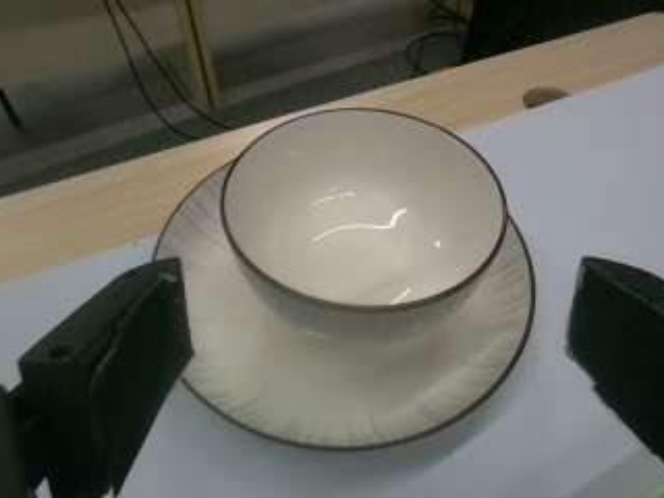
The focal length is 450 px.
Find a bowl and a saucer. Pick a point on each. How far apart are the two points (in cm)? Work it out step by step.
Bowl: at (378, 173), depth ≈ 22.8 cm
Saucer: at (326, 389), depth ≈ 19.9 cm
Offset in the image plane ≈ 10.4 cm
Depth offset = 22.8 - 19.9 = 2.9 cm
Straight-line distance = sqrt(offset in the image plane^2 + depth offset^2) = sqrt(10.4^2 + 2.9^2) = 10.8 cm
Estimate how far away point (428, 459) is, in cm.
18.9
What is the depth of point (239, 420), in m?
0.17
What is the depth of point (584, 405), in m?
0.20
